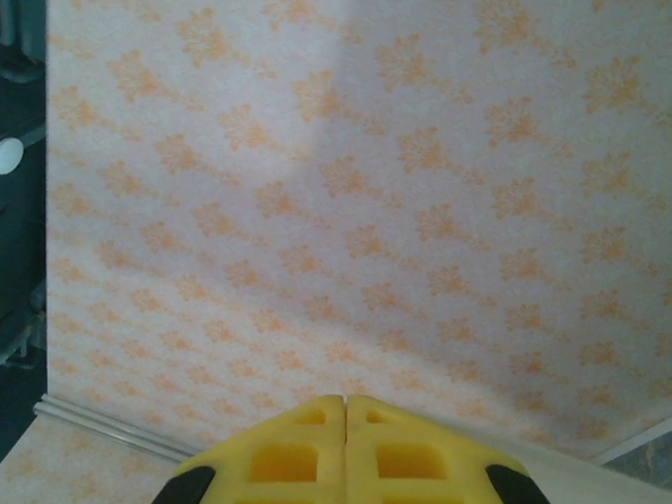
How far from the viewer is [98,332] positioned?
0.78m

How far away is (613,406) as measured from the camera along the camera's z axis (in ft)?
2.17

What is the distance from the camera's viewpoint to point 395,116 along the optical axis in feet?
1.48

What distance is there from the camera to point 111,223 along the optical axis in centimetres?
61.2

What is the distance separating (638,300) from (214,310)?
1.919 ft

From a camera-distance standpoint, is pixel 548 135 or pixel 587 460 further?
pixel 587 460

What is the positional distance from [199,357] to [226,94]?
1.568 feet

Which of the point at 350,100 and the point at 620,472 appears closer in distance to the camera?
the point at 350,100

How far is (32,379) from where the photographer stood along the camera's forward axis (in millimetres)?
3796

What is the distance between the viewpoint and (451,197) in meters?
0.50

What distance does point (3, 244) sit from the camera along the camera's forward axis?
301.0cm

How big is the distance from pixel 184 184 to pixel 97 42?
0.17 m

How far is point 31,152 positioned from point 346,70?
10.319ft

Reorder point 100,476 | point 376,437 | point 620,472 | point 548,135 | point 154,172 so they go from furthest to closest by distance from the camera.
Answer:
point 100,476 > point 620,472 > point 154,172 > point 548,135 > point 376,437

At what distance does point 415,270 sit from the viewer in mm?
570

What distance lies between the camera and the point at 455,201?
0.50m

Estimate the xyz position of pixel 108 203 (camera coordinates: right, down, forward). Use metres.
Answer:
(-0.303, -0.065, 0.591)

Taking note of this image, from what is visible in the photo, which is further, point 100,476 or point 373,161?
point 100,476

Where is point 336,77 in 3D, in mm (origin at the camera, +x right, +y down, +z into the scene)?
(1, -173, 437)

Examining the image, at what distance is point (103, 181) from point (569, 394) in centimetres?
72.9

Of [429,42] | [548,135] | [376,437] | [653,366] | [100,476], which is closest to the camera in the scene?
[376,437]

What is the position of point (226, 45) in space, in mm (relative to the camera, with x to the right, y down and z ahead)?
(-108, -204, 436)

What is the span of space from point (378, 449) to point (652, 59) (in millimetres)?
457
